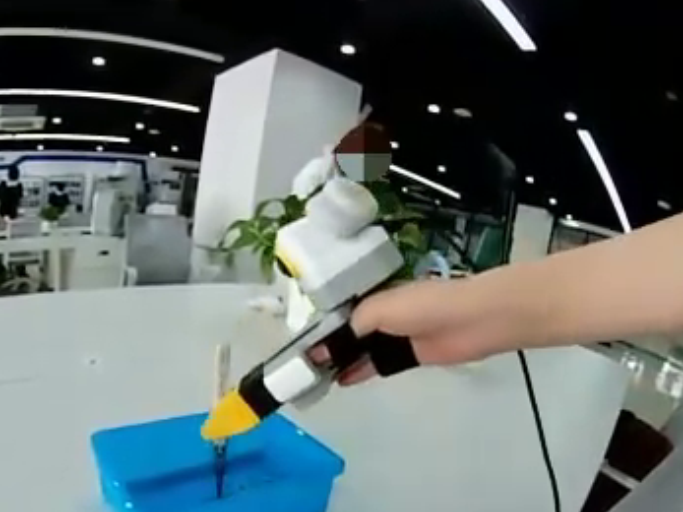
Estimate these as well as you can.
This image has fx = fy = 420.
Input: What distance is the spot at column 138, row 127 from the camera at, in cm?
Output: Approximately 461.5 centimeters
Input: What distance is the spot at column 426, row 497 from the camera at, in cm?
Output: Approximately 33.9 centimeters
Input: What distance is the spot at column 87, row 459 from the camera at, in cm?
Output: Approximately 29.1 centimeters
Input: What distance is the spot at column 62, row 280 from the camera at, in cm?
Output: Approximately 245.0 centimeters
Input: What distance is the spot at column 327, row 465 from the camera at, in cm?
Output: Approximately 29.4 centimeters
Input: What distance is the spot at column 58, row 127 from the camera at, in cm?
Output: Approximately 413.6 centimeters
